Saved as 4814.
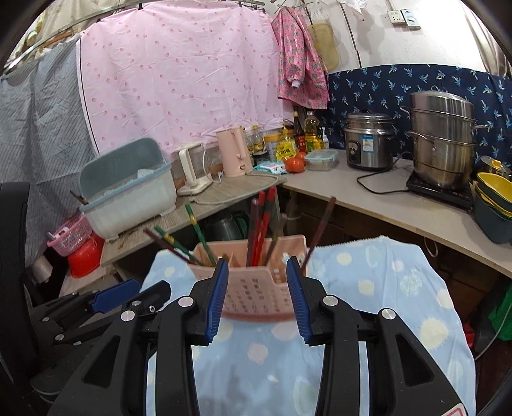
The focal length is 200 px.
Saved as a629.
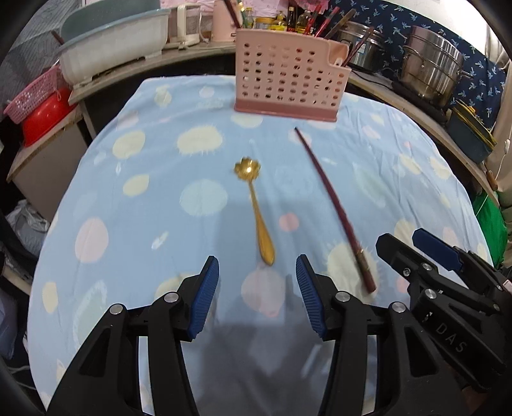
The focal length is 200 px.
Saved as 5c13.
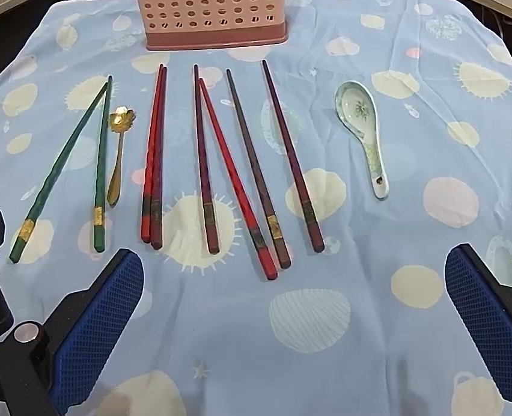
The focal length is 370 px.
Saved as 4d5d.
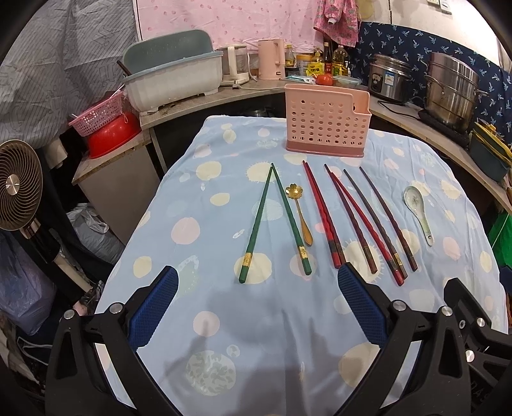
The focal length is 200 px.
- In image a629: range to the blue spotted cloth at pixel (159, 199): 18.2 cm
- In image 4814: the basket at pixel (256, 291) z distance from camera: 29.1 cm
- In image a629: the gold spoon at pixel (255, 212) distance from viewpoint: 18.5 cm
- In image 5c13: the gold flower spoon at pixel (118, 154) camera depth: 32.5 cm
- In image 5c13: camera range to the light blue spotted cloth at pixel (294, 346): 20.9 cm
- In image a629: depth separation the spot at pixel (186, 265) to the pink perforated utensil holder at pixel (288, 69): 9.3 cm
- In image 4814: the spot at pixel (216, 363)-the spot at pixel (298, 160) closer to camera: the spot at pixel (216, 363)
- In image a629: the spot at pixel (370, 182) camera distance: 22.4 cm
